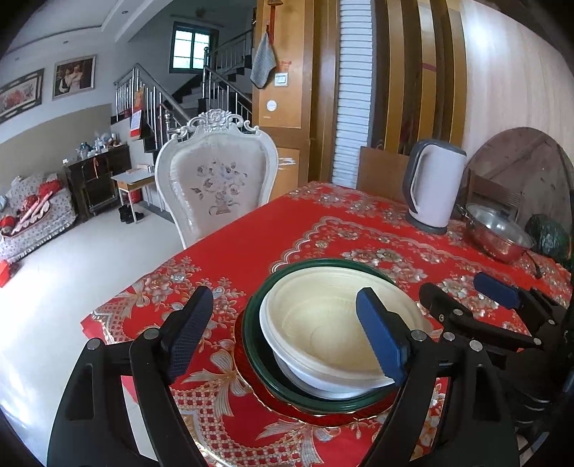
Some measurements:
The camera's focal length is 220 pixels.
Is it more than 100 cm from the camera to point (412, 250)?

No.

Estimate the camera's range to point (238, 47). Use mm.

Around 3283 mm.

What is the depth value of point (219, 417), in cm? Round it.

Close to 16 cm.

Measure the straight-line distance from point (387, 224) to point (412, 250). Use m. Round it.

0.12 m or so.

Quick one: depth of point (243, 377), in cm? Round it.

Point (243, 377) sits about 16 cm away.

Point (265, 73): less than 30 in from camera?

No.

